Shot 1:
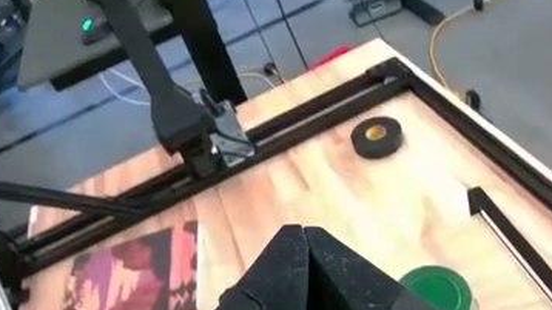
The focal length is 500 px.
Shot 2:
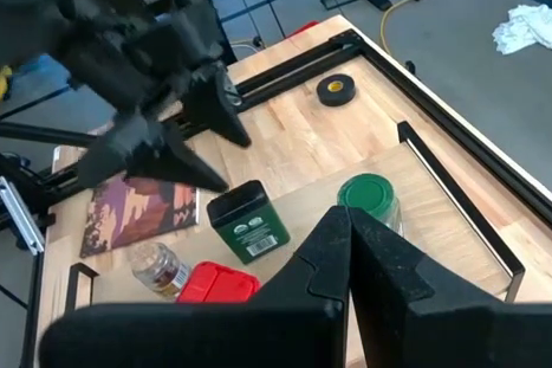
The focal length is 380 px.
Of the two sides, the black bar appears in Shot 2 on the right.
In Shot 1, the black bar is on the left.
